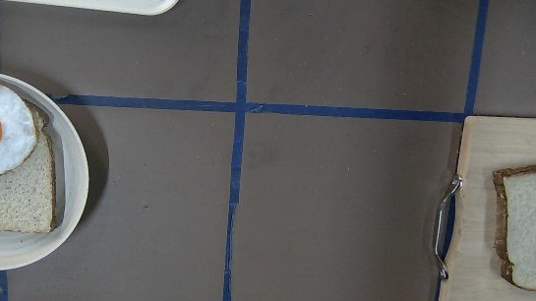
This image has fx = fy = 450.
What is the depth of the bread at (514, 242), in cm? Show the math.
Real size: about 12.5 cm
Opposite edges: (514, 168), (514, 284)
Apparent size = 284 - 168 = 116 px
Distance from the camera = focal length * real size / apparent size = 450 * 12.5 / 116 = 48.5 cm
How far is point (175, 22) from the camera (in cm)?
44.8
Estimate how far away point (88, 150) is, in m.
0.470
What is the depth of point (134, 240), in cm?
48.9
